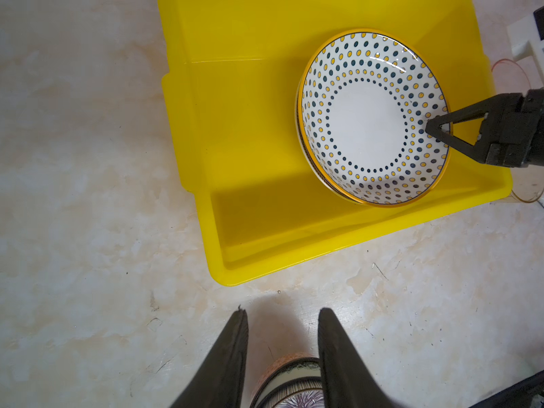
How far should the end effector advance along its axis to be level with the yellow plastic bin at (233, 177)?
7.9 in
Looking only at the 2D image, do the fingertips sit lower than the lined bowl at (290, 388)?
No
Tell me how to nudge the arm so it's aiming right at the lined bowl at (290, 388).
Right by 0.4 in, down by 5.9 in
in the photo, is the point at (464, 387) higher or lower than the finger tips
Lower
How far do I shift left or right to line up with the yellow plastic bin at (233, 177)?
Left by 2.1 in
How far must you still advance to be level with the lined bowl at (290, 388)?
2.0 in
